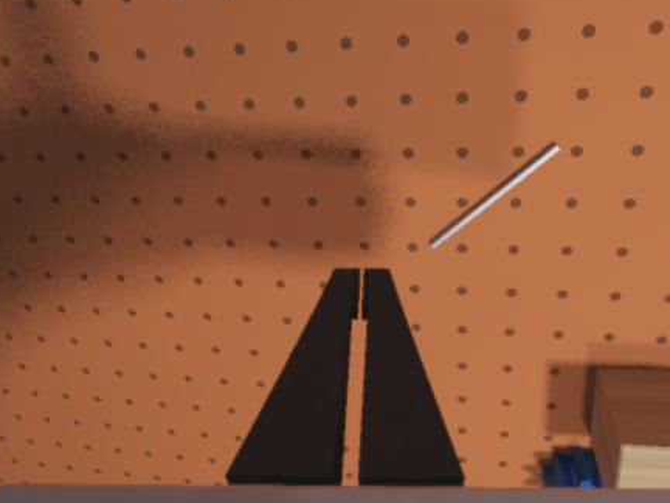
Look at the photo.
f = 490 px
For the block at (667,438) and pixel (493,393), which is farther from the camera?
Pixel (493,393).

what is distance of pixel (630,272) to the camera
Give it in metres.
About 0.205 metres.

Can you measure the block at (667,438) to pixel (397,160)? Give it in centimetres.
About 15.8 centimetres.

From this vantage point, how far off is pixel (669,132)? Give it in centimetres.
About 17.4 centimetres.

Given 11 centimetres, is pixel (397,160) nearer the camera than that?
Nope.

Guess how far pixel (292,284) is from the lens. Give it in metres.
About 0.255 metres.

